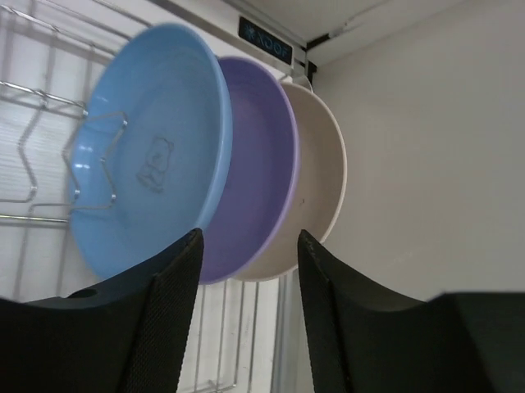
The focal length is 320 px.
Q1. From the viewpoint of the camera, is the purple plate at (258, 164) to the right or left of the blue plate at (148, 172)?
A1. right

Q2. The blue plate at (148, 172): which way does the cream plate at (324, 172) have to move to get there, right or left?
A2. left

